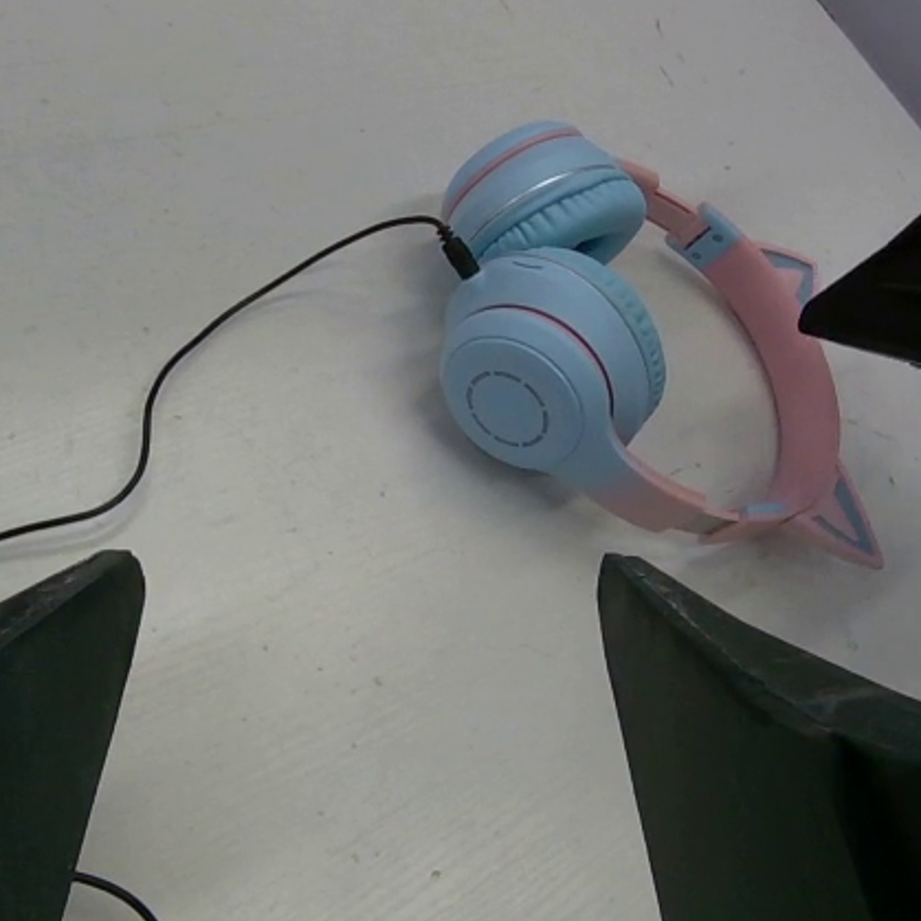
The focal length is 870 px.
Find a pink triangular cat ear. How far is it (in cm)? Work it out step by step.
Location: (836, 524)
Opposite edges: (820, 503), (883, 559)
Apparent span = √((883 − 820)² + (559 − 503)²) = 84 px
Real span ≈ 3.6 cm
Distance from the camera = focal length × real span ÷ apparent span = 870 × 3.6 ÷ 84 = 37.3 cm
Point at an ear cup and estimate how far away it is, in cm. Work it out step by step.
Location: (537, 187)
Opposite edges: (449, 188), (640, 192)
Apparent span = √((640 − 449)² + (192 − 188)²) = 191 px
Real span ≈ 7.7 cm
Distance from the camera = focal length × real span ÷ apparent span = 870 × 7.7 ÷ 191 = 35.1 cm
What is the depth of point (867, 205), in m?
0.520
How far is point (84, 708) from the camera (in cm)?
12.8
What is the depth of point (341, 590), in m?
0.315
